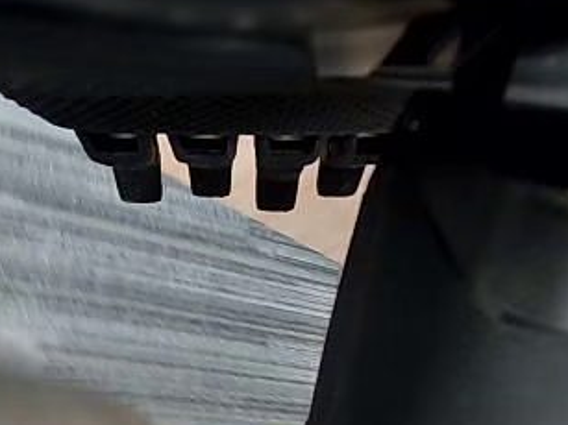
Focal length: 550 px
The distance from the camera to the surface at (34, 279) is 458 millimeters.
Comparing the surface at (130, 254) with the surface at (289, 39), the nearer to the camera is the surface at (289, 39).
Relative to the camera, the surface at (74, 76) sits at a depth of 57 millimeters.
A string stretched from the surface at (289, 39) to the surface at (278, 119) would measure 21 millimeters.
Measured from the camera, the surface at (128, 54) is 52 millimeters away.
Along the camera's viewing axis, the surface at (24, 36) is 50 millimeters out.
